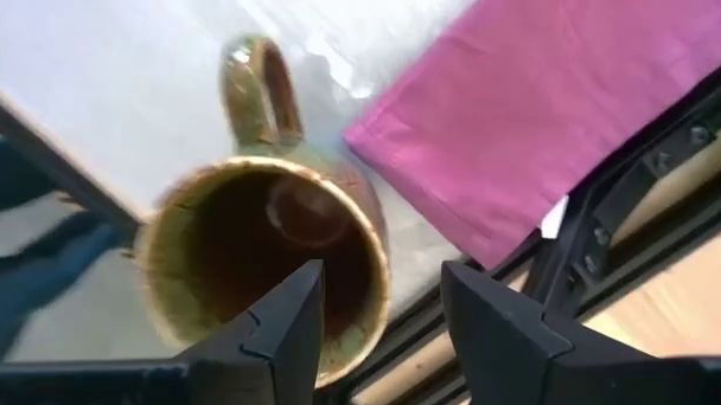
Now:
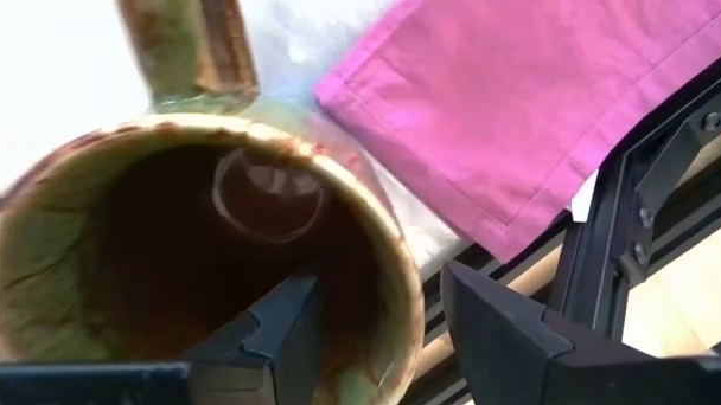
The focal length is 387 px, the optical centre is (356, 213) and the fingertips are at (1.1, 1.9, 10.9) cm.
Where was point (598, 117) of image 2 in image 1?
[567, 155]
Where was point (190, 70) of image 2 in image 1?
[258, 131]
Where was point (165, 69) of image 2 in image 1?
[244, 130]
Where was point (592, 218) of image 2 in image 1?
[558, 238]
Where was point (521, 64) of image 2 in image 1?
[501, 115]
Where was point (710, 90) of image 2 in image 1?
[662, 135]
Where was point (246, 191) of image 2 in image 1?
[294, 207]
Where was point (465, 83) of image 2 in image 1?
[456, 129]
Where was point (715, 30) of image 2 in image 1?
[659, 89]
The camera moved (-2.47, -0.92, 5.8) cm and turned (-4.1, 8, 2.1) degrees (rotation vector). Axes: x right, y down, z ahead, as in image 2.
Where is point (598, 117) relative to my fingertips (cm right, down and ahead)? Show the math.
Same point in image 1: (567, 155)
Lens distortion: small
Without the rotation = (567, 155) rotated by (4.1, -8, -2.1) degrees = (501, 124)
Disparity in x = 501 - 598 = -97 px
Pixels from centre = 501 - 356 = 145 px
Depth = (focal length * move right - pixels from centre * move ahead) / disparity = (387 * (-2.47) - 145 * 5.8) / (-97) = (-955.89 - 841) / (-97) = -1796.89 / (-97) = 18.5 cm
Right of the camera ~ 11.7 cm
Down from the camera ~ -4.6 cm
From the fingertips = (right, down, depth) - fingertips = (11.7, -4.6, 18.5) - (1.1, 1.9, 10.9) = (10.6, -6.5, 7.6) cm
Between the fingers? no
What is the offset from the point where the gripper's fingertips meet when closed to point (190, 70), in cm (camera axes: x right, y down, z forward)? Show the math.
Same point in image 1: (258, 131)
Lens distortion: small
Without the rotation = (258, 131) rotated by (4.1, -8, -2.1) degrees = (192, 102)
Disparity in y = 102 - 70 = 32 px
Pixels from centre = 102 - 213 = -111 px
Depth = (focal length * move down - pixels from centre * move ahead) / disparity = (387 * (-0.92) - (-111) * 5.8) / 32 = (-356.04 - (-643.8)) / 32 = 287.76 / 32 = 9.0 cm
Right of the camera = (x - centre x) * depth / focal length = (190 - 356) * 9.0 / 387 = -3.9 cm
Down from the camera = (y - centre y) * depth / focal length = (70 - 213) * 9.0 / 387 = -3.3 cm
From the fingertips = (right, down, depth) - fingertips = (-3.9, -3.3, 9.0) - (1.1, 1.9, 10.9) = (-5.0, -5.2, -1.9) cm
Between the fingers? no
